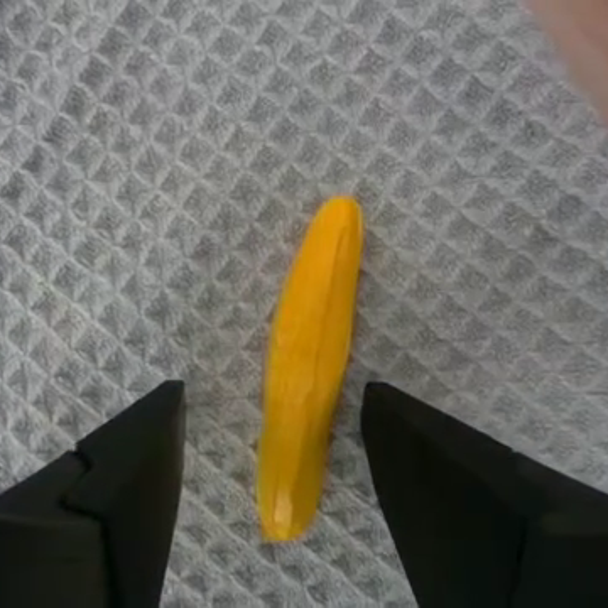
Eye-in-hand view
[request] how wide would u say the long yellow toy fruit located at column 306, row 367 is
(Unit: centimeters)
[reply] Best guess: 1.5 cm.
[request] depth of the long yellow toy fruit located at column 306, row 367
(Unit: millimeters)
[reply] The camera is 104 mm from the long yellow toy fruit located at column 306, row 367.
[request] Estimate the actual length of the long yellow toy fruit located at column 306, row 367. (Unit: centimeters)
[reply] That's around 6.8 cm.
